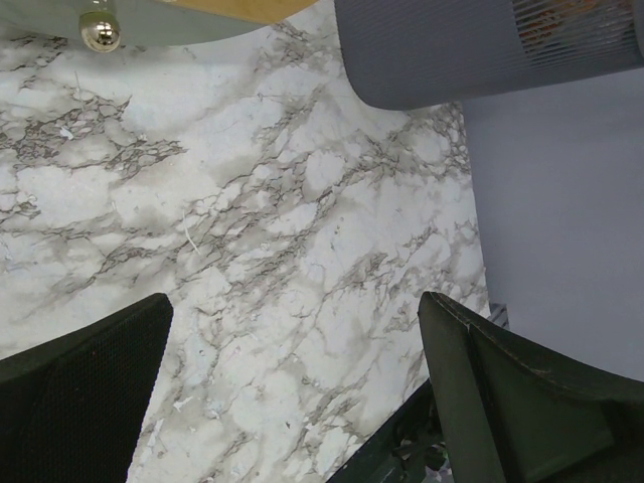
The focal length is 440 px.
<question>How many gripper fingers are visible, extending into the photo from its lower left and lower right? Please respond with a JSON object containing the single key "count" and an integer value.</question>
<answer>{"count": 2}</answer>
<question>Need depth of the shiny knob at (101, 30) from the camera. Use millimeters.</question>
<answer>254 millimetres.</answer>
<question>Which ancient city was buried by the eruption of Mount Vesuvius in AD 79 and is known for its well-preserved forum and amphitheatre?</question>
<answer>Pompeii</answer>
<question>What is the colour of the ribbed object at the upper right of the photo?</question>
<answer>Dark grey</answer>
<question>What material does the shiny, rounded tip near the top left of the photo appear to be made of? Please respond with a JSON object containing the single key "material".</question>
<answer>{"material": "metal"}</answer>
